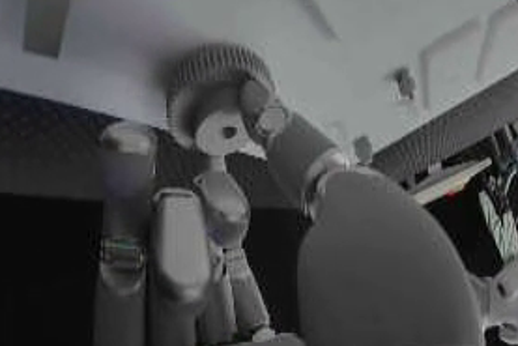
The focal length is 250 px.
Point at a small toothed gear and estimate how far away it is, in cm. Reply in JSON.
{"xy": [215, 72], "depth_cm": 11.1}
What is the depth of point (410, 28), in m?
0.14
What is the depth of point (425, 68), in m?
0.17
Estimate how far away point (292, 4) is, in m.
0.10
